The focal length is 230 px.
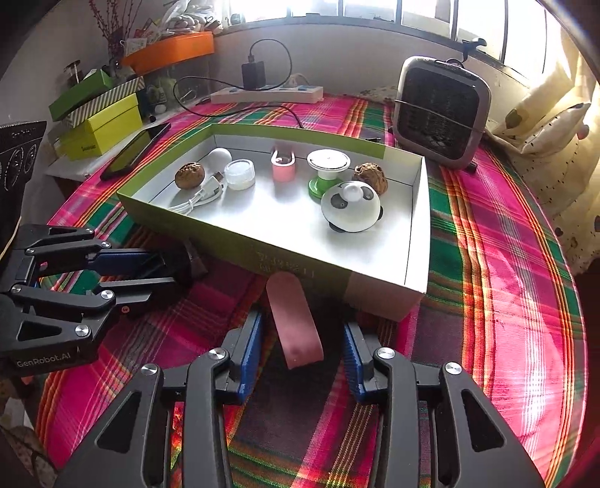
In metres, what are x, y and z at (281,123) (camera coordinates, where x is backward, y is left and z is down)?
(-0.305, 0.025, -0.191)

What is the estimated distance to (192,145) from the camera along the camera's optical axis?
0.22 metres

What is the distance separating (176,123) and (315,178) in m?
0.36

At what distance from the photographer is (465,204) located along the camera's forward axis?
19.2 cm

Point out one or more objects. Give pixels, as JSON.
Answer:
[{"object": "orange shelf", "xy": [173, 51]}, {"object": "tabletop", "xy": [517, 270]}]

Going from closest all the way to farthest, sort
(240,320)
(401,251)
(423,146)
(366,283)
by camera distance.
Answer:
(366,283), (240,320), (401,251), (423,146)

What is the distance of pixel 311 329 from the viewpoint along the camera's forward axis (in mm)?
100

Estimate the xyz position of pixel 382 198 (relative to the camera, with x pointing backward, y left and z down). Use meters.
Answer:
(-0.187, -0.073, -0.046)

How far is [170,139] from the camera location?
12.01 inches

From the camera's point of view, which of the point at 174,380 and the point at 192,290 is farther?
the point at 192,290

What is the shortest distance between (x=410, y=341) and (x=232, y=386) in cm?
9.9

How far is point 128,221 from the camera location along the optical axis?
183 millimetres

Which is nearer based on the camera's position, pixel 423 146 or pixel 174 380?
pixel 174 380

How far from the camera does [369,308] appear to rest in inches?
4.65

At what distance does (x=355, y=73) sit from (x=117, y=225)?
22.51 inches

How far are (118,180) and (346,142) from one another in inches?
11.90

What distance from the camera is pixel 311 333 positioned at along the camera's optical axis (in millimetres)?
99

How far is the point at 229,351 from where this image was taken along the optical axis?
0.265ft
